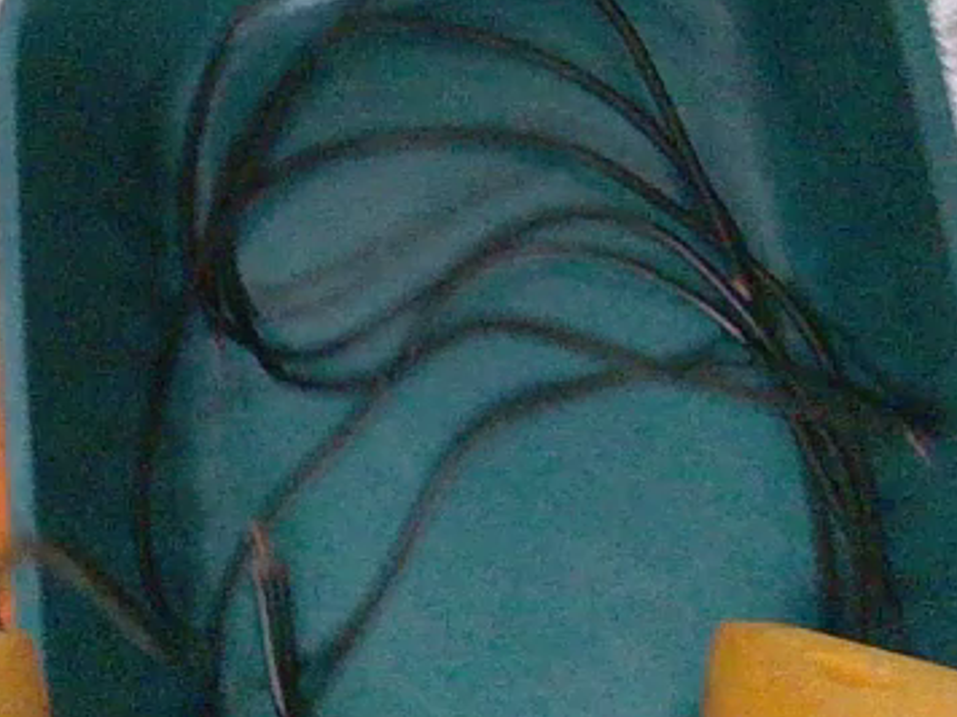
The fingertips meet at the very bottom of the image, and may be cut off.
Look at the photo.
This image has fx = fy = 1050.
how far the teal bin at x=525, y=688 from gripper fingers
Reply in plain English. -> The gap from the gripper tips to the teal bin is around 14.2 centimetres.
